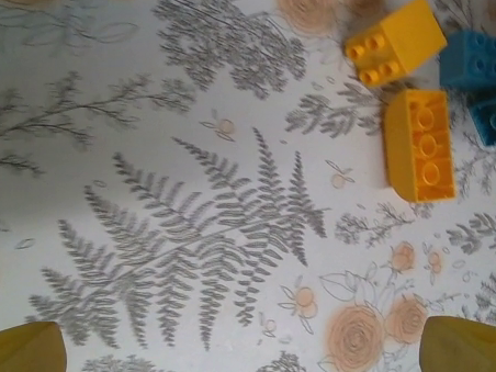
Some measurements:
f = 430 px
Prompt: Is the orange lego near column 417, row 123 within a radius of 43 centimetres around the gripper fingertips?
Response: Yes

